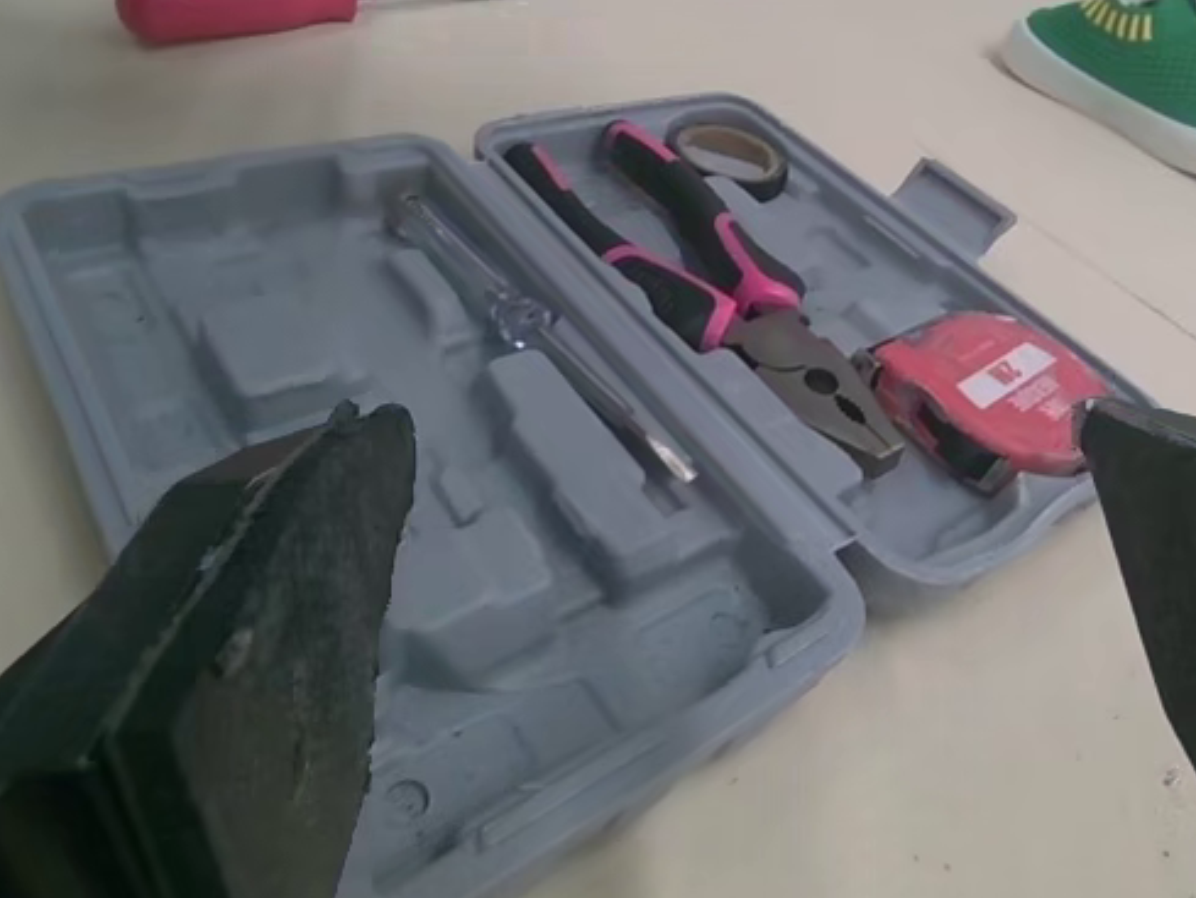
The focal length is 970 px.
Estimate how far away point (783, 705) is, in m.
0.17
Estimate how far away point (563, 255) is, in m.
0.26
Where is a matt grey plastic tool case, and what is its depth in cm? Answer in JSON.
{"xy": [600, 622], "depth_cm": 18.2}
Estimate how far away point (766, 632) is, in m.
0.19
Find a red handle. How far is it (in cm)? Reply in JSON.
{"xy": [177, 6], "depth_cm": 32.7}
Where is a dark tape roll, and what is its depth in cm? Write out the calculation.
Pixel: (720, 148)
Edges: (681, 128), (786, 181)
Apparent size = sqrt((786 - 681)^2 + (181 - 128)^2) = 118 px
True size: about 4.2 cm
Distance = focal length * true size / apparent size = 970 * 4.2 / 118 = 34.5 cm
